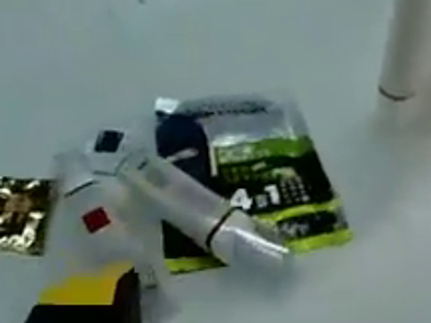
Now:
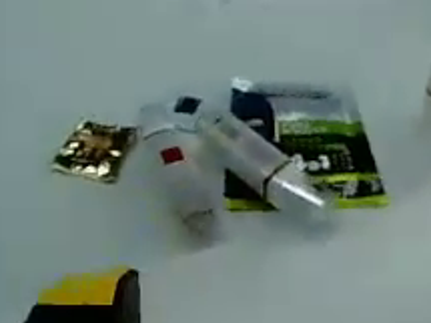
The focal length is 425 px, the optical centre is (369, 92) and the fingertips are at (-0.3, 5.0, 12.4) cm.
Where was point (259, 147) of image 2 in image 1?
[194, 193]
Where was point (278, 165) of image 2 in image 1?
[222, 213]
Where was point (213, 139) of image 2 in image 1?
[140, 189]
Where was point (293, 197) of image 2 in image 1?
[243, 248]
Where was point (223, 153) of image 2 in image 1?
[154, 204]
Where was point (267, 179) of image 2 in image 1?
[212, 231]
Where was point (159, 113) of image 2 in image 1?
[77, 160]
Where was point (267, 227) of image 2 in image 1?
[218, 286]
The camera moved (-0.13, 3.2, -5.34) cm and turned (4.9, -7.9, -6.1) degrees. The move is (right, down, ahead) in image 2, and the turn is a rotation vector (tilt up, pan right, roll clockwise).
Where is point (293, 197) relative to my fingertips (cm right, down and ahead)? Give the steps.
Match in image 1: (243, 248)
Lens distortion: too large to triangulate
Estimated depth ≈ 27.2 cm
Right of the camera ≈ -5.0 cm
Down from the camera ≈ 7.0 cm
Offset = (right, down, depth) − fingertips = (-5.0, 7.0, 27.2) − (-0.3, 5.0, 12.4) = (-4.7, 2.0, 14.8) cm
Between the fingers? no
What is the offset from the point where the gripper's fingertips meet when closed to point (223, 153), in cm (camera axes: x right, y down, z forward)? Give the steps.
Match in image 1: (154, 204)
Lens distortion: too large to triangulate
Estimated depth ≈ 28.8 cm
Right of the camera ≈ -10.4 cm
Down from the camera ≈ 4.4 cm
Offset = (right, down, depth) − fingertips = (-10.4, 4.4, 28.8) − (-0.3, 5.0, 12.4) = (-10.1, -0.6, 16.4) cm
Between the fingers? no
